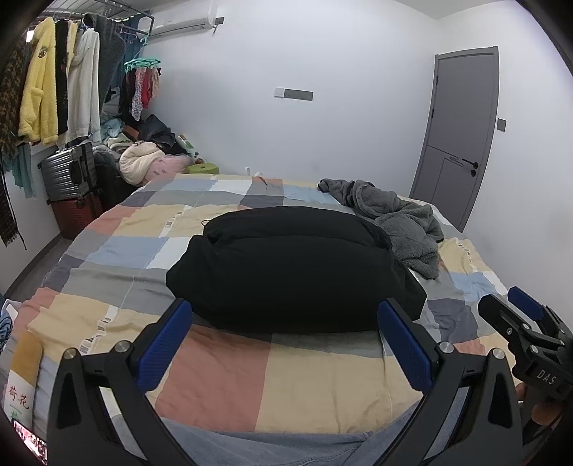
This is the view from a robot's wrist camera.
### How far is it from the point at (351, 287) over to the folded black garment near (290, 272)?
104mm

### how far away is the folded black garment near (290, 272) from the camera in this shot
342mm

### Please report the distance between the lens and the point at (383, 231).
536mm

### the depth at the point at (295, 291)?
336mm

### Find the depth of the point at (351, 287).
348mm

### Find the depth of the point at (123, 146).
1305mm

